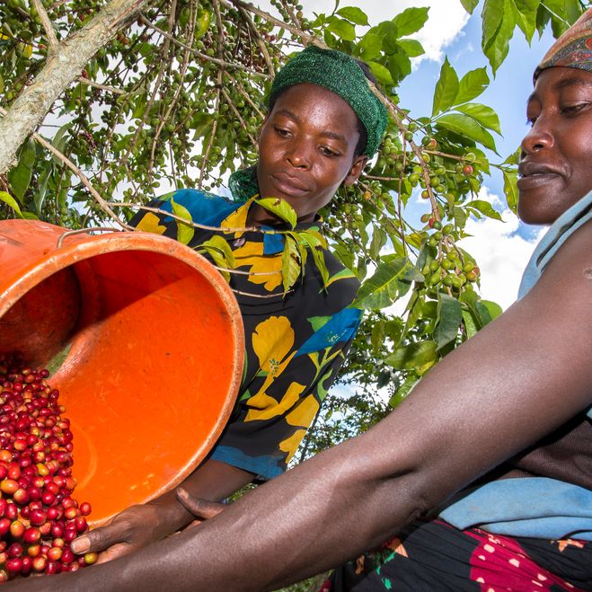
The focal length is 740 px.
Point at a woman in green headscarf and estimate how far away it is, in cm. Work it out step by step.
Position in the image: (274, 315)
Opposite edges: (181, 527), (338, 52)
Size in pixels = sqrt((338 - 181)^2 + (527 - 52)^2) = 500 px
True size ≈ 84.8 cm
Distance from the camera = focal length * true size / size in pixels = 740 * 84.8 / 500 = 125.5 cm
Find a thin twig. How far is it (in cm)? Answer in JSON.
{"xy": [56, 153], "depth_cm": 79.2}
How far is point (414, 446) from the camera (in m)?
0.62
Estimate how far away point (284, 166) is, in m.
1.30
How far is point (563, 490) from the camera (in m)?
0.76
